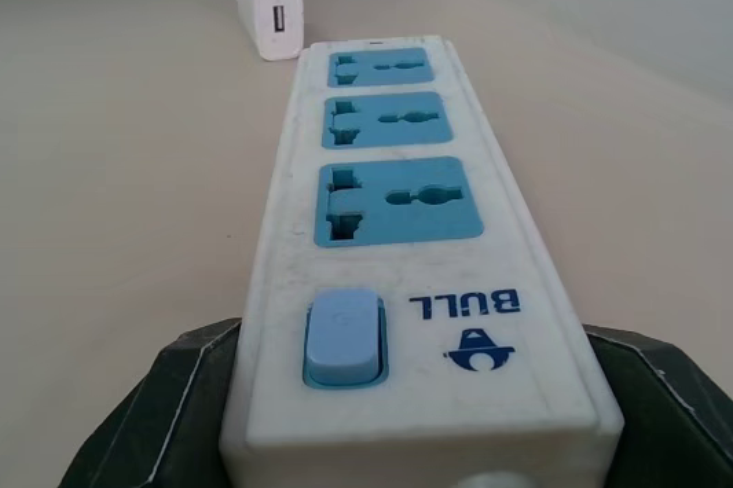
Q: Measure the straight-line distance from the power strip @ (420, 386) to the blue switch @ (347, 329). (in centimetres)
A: 1.4
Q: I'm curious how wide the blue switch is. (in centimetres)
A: 1.1
